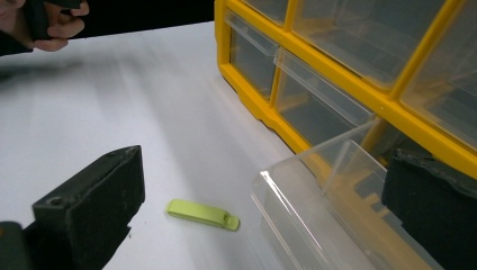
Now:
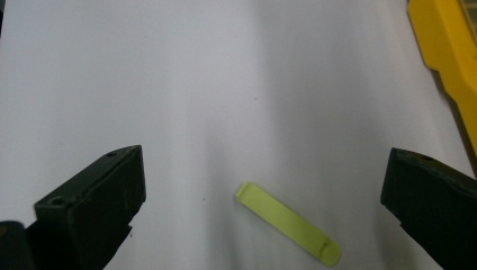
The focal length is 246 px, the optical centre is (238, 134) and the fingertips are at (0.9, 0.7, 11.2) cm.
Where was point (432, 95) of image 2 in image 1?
[265, 132]
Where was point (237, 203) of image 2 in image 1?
[168, 215]
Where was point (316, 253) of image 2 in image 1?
[222, 221]
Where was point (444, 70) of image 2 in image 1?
[262, 117]
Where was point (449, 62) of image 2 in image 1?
[261, 113]
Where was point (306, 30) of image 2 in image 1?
[188, 118]
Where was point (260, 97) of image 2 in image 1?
[169, 156]
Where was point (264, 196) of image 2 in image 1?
[183, 202]
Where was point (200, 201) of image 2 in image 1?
[143, 224]
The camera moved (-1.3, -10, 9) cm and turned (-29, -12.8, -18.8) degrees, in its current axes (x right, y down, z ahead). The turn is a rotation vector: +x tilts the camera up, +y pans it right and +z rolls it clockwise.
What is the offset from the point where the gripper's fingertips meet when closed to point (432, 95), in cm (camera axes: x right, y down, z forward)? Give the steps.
Same point in image 1: (265, 132)
Lens distortion: small
With the camera's turn undone = (265, 132) rotated by (29, 12.8, 18.8) degrees = (354, 15)
Disparity in y = 15 − 95 = -80 px
Pixels from centre = 15 − 134 = -119 px
Depth = (focal length × move down − pixels from centre × move ahead) / disparity = (246 × (-10) − (-119) × 9) / (-80) = (-2460 − (-1071)) / (-80) = -1389 / (-80) = 17.4 cm
Right of the camera ≈ 13.9 cm
Down from the camera ≈ -2.9 cm
Offset = (right, down, depth) − fingertips = (13.9, -2.9, 17.4) − (0.9, 0.7, 11.2) = (13.0, -3.6, 6.2) cm
Between the fingers? no
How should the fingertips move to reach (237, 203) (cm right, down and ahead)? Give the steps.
Same point in image 1: (168, 215)
Lens distortion: small
With the camera's turn undone = (168, 215) rotated by (29, 12.8, 18.8) degrees = (225, 72)
Disparity in y = 72 − 203 = -131 px
Pixels from centre = 72 − 134 = -62 px
Depth = (focal length × move down − pixels from centre × move ahead) / disparity = (246 × (-10) − (-62) × 9) / (-131) = (-2460 − (-558)) / (-131) = -1902 / (-131) = 14.5 cm
Right of the camera = (x − centre x) × depth / focal length = (237 − 238) × 14.5 / 246 = -0.1 cm
Down from the camera = (y − centre y) × depth / focal length = (203 − 134) × 14.5 / 246 = 4.1 cm
Offset = (right, down, depth) − fingertips = (-0.1, 4.1, 14.5) − (0.9, 0.7, 11.2) = (-1.0, 3.4, 3.3) cm
Between the fingers? no
